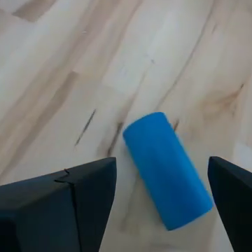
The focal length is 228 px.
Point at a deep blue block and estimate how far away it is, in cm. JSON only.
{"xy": [167, 170], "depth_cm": 12.4}
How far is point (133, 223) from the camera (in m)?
0.126
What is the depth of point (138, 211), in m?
0.129
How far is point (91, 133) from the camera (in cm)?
14.3
